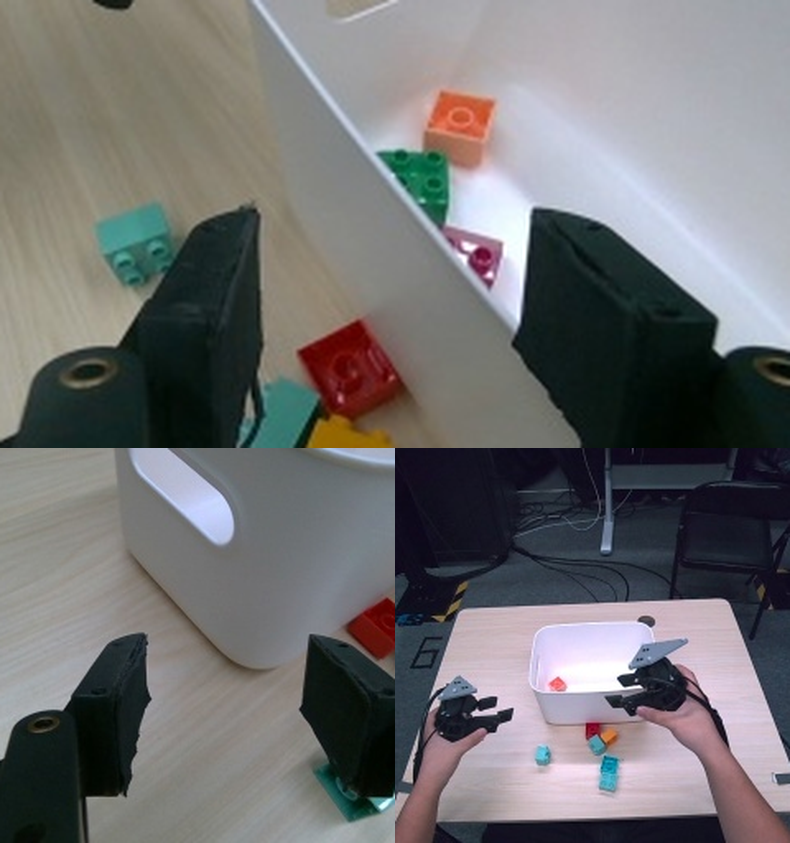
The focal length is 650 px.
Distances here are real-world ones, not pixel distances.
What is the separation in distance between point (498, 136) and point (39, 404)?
32.3 centimetres

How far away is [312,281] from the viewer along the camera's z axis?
31.6 centimetres

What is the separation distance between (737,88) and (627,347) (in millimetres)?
248

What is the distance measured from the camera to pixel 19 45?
39.9 centimetres

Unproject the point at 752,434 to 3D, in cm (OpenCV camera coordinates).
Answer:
(3.3, 2.0, 6.3)

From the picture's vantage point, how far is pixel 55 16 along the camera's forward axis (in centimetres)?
41.5

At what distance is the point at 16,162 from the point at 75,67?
0.256 feet

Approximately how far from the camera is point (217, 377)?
0.071 m

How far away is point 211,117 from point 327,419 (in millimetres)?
196

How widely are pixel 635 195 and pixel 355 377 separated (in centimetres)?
17.5

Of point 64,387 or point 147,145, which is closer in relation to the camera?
point 64,387

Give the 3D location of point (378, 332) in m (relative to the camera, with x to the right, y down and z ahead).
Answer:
(-0.007, 0.045, 0.270)

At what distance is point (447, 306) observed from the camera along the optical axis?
17.6cm

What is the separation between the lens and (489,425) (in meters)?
0.200

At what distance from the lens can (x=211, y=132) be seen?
364mm

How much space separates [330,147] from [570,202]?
18.0 cm

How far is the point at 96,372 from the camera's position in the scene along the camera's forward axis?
0.065 meters

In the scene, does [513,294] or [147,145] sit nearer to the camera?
[513,294]

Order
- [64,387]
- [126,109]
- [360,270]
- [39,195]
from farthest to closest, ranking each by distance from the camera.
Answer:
[126,109], [39,195], [360,270], [64,387]

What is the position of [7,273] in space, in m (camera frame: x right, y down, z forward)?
(-0.195, 0.025, 0.310)

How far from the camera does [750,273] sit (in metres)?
0.311

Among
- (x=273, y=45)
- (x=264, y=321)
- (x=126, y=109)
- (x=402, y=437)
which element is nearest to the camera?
(x=273, y=45)

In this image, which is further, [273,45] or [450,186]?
[450,186]
